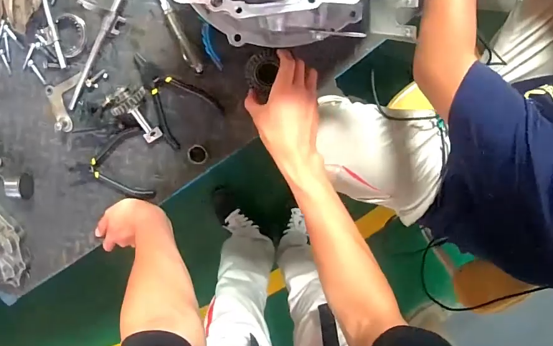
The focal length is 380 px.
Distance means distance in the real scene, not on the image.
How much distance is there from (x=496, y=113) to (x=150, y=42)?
51.0cm

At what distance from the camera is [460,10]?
43.0 cm

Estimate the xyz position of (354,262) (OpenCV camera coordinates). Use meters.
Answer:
(0.098, 0.114, 0.465)

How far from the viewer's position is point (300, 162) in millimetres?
495

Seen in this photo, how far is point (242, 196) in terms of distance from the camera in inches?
52.17

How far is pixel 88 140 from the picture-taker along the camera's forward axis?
0.598m

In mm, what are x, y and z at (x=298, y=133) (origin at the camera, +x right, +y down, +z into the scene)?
(29, -51, 499)

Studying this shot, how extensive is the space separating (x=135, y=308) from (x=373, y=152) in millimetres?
406

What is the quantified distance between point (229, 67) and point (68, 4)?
298mm

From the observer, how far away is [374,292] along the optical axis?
44.9 cm

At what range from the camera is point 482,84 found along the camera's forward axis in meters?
0.426

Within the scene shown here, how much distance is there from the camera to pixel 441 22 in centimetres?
43.7

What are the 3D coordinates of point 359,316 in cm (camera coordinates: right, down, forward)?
(10.5, 18.1, 44.9)

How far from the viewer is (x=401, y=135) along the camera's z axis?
24.50 inches

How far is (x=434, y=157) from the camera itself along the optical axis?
27.24 inches
